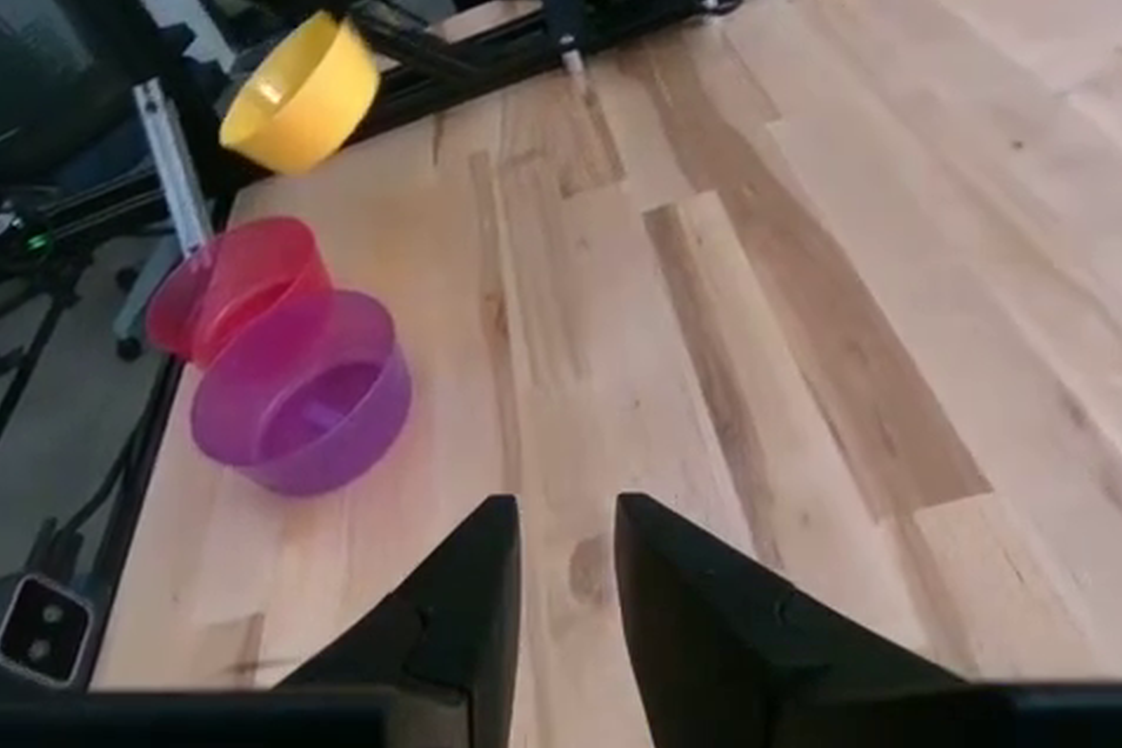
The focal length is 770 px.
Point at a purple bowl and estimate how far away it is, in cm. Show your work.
Position in the image: (304, 391)
Opposite edges: (237, 468), (389, 316)
Size in the image = sqrt((389 - 237)^2 + (468 - 316)^2) = 215 px
Real size ≈ 11.6 cm
Depth = focal length * real size / size in the image = 770 * 11.6 / 215 = 41.5 cm
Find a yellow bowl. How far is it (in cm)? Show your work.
Position in the image: (271, 123)
Opposite edges: (256, 160), (356, 35)
Size in the image = sqrt((356 - 256)^2 + (160 - 35)^2) = 160 px
Real size ≈ 10.0 cm
Depth = focal length * real size / size in the image = 770 * 10.0 / 160 = 48.1 cm
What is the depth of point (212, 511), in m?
0.421
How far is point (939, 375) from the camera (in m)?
0.320
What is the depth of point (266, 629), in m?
0.357
